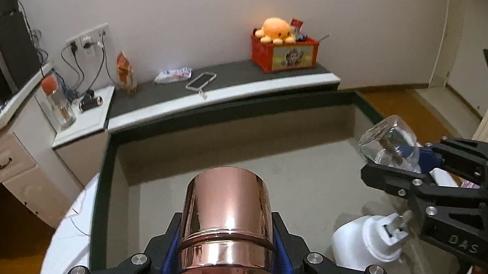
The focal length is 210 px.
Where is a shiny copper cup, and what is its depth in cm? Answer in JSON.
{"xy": [226, 248], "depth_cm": 6.7}
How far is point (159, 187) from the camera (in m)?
0.206
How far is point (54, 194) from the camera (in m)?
0.742
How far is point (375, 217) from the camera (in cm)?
11.8
